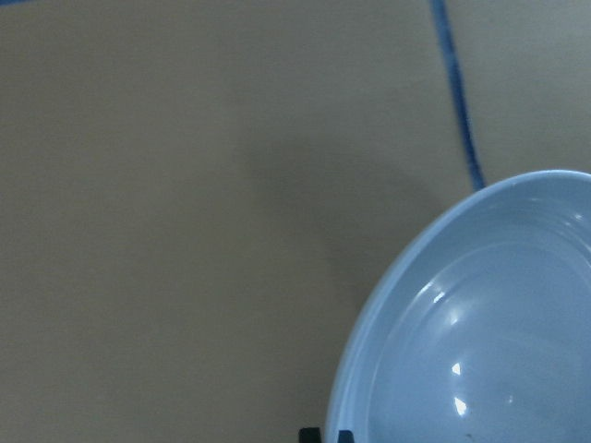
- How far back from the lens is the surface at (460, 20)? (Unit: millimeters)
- 298 mm.
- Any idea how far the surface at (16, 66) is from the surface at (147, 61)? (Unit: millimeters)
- 59 mm.
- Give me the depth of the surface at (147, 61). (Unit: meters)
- 0.222 m.
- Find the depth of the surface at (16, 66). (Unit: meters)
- 0.200 m.
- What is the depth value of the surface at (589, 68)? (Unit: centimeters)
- 35.2 cm.
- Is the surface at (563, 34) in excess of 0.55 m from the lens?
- No.
